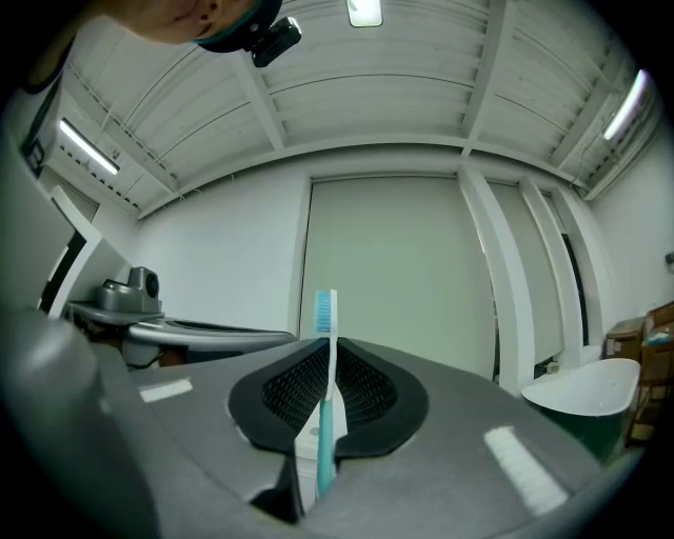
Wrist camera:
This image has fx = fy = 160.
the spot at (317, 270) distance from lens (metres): 1.24
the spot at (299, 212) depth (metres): 1.27
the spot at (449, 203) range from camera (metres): 1.29
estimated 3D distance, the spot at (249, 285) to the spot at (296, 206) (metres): 0.74
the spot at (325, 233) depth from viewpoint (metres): 1.34
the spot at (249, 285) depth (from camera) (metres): 1.10
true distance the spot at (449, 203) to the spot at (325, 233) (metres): 1.22
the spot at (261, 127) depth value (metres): 1.24
